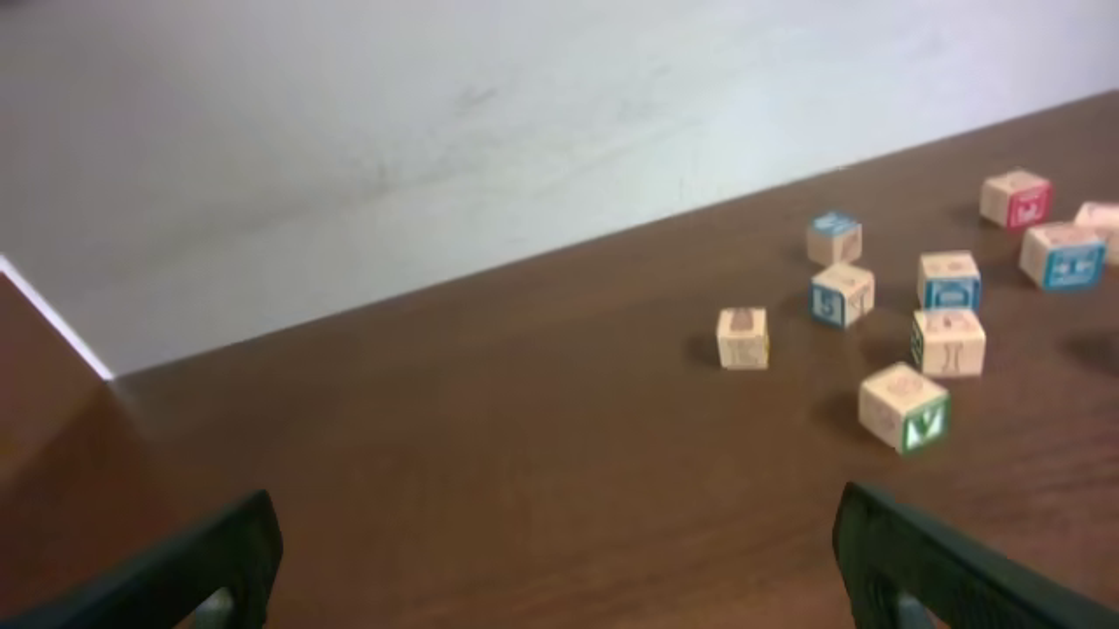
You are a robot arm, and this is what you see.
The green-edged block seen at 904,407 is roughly 5.0 cm across.
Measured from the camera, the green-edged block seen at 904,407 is 29.5 cm away.
